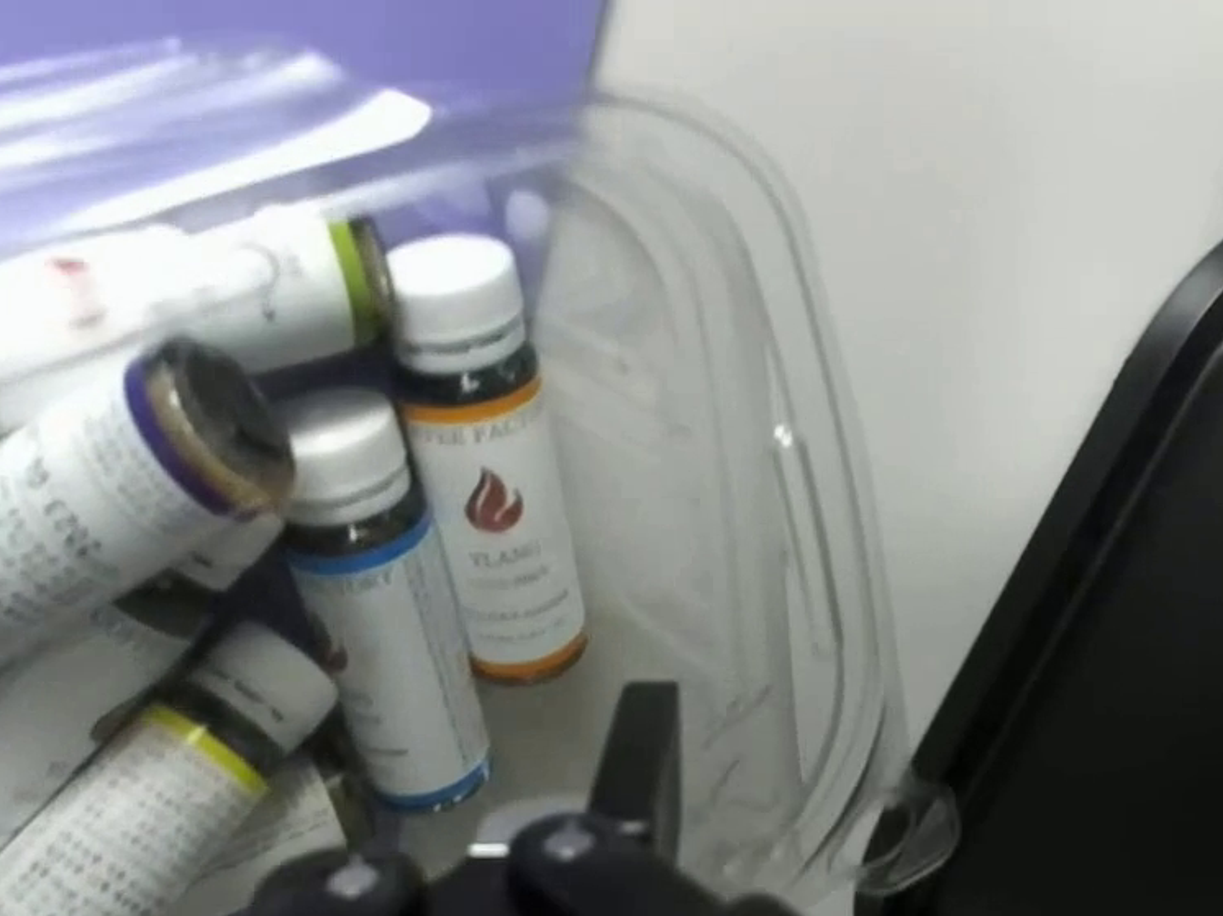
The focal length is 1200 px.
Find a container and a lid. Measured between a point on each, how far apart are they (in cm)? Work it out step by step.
Container: pixel (628, 194), depth ~ 21.3 cm
Lid: pixel (454, 267), depth ~ 18.0 cm
Gap across the image ~ 3.1 cm
Depth gap = 21.3 - 18.0 = 3.3 cm
Total distance = sqrt(gap across the image**2 + depth gap**2) = sqrt(3.1**2 + 3.3**2) = 4.5 cm
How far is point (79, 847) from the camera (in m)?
0.179
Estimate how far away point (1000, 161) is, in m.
0.257
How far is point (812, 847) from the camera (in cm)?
33.9
